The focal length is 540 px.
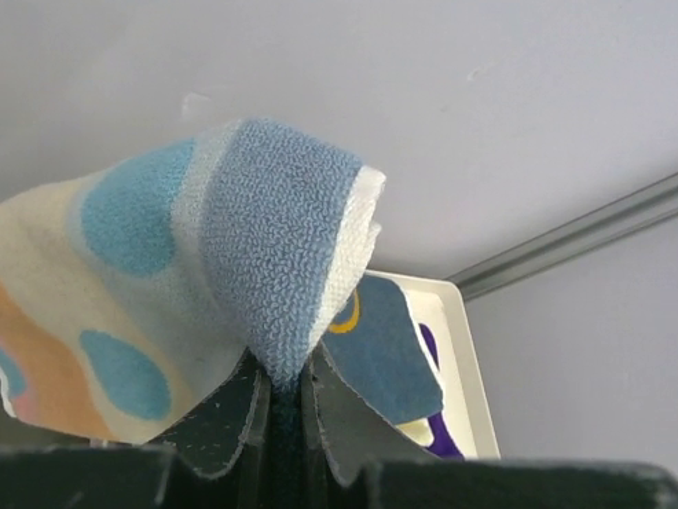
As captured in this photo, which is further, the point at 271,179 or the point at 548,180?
the point at 548,180

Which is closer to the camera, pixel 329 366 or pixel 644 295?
pixel 329 366

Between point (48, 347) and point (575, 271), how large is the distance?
52.5 cm

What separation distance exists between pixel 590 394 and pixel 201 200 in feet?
1.74

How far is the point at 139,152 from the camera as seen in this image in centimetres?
31.3

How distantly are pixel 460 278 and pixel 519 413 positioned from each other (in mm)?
164

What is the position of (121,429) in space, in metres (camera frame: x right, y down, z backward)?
(-0.077, 0.062, -0.184)

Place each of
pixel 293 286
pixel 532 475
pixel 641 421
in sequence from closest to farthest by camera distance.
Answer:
pixel 532 475, pixel 293 286, pixel 641 421

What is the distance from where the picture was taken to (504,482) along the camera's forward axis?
3.3 cm

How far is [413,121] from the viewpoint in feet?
1.12

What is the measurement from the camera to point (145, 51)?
245mm

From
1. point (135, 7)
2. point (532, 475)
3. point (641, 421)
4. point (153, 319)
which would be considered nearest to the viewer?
point (532, 475)

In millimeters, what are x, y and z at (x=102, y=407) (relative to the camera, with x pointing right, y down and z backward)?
(-83, 54, -182)

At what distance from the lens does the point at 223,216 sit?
0.399 ft

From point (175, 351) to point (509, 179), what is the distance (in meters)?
0.35

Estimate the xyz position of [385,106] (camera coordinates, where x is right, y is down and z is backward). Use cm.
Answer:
(2.7, -8.7, -32.3)

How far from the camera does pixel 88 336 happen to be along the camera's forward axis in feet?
0.54

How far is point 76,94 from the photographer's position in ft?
0.85

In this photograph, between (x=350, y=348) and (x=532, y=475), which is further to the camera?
(x=350, y=348)

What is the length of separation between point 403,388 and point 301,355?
322 mm

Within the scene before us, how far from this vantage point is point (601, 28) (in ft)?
0.97

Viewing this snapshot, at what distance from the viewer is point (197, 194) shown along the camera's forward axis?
0.417 ft

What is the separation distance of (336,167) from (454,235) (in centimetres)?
42.7
